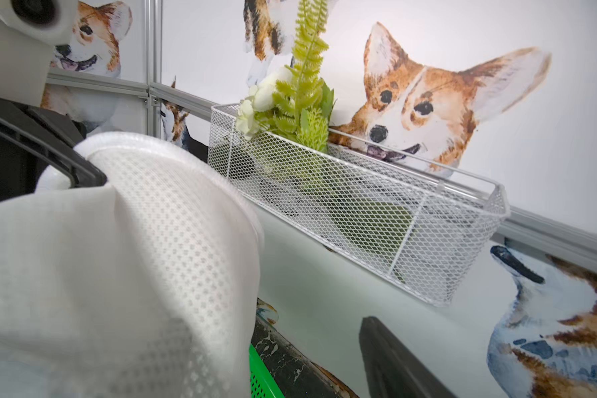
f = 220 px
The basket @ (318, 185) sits 22 cm from the gripper's fingertips.
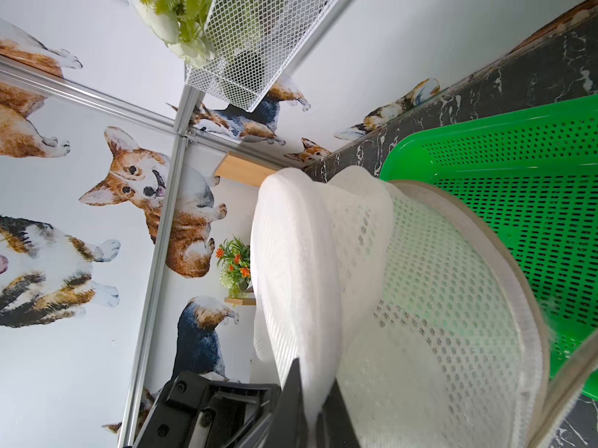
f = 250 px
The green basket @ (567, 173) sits 43 cm from the gripper's fingertips.
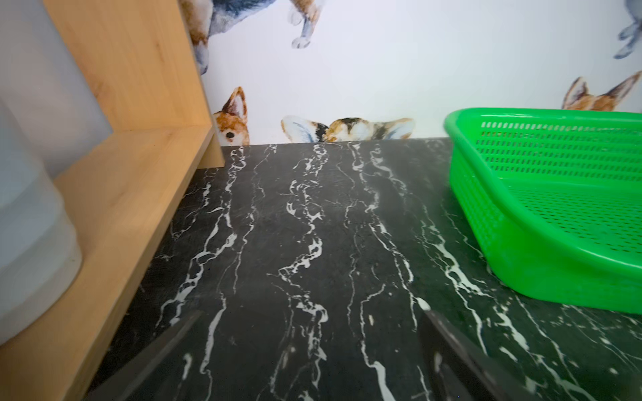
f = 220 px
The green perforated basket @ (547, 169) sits 44 cm from the gripper's fingertips.
